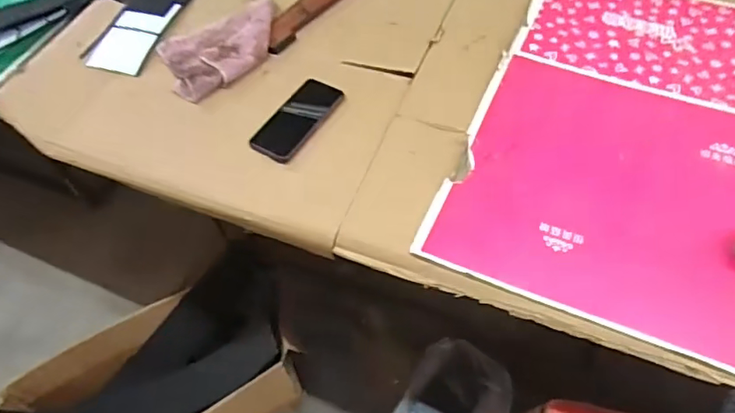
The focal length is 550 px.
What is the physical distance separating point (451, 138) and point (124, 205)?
123.1cm

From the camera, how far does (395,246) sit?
0.764 m

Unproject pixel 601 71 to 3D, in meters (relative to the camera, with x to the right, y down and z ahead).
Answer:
(0.386, -0.222, 0.897)

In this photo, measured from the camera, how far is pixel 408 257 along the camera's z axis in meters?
0.754

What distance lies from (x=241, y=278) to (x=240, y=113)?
500 mm

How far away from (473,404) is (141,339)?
2.427 feet

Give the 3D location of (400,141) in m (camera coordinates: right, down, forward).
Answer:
(0.053, -0.101, 0.869)

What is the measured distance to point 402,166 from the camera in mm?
844

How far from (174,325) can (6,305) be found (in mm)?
660

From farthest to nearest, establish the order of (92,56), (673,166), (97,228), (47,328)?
(97,228) → (47,328) → (92,56) → (673,166)

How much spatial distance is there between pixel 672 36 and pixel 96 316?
1.601 m

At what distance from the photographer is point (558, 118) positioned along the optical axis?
846 mm

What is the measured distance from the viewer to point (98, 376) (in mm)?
1203

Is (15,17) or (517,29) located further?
(15,17)

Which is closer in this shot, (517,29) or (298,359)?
(517,29)

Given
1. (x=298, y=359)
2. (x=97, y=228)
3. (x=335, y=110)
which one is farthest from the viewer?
(x=97, y=228)

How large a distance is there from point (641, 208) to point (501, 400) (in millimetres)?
526

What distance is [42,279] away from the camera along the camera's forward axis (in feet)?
5.371

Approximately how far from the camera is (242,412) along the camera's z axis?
1.091m

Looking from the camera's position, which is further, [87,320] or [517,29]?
[87,320]

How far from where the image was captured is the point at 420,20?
0.993 meters

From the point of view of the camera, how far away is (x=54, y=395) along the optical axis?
1145 millimetres

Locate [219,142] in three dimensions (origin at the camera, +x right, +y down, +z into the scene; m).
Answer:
(-0.243, -0.105, 0.928)
